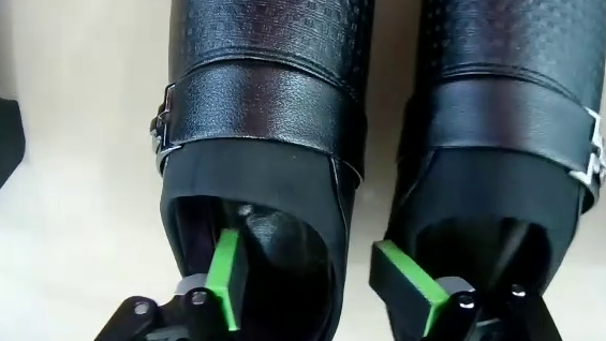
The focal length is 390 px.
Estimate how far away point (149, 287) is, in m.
0.26
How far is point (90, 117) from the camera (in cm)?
21.0
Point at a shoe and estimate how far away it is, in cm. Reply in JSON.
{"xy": [259, 127], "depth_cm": 10.9}
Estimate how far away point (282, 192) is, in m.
0.11
